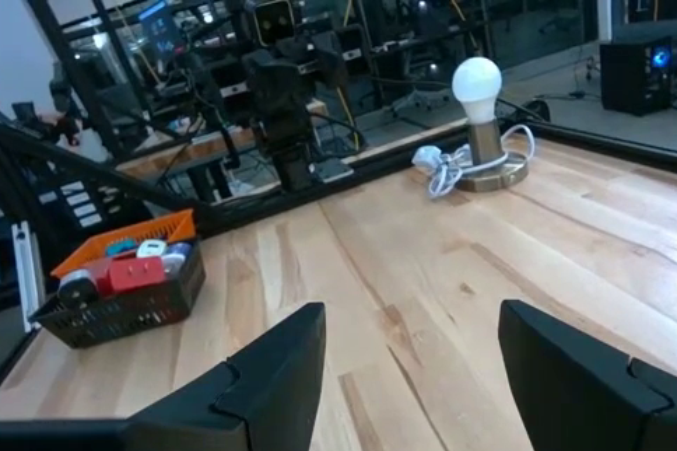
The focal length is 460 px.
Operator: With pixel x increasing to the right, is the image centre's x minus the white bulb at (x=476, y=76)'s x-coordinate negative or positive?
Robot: negative
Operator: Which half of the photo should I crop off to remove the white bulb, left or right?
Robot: right
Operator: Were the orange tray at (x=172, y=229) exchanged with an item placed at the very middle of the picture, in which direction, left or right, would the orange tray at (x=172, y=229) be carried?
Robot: right
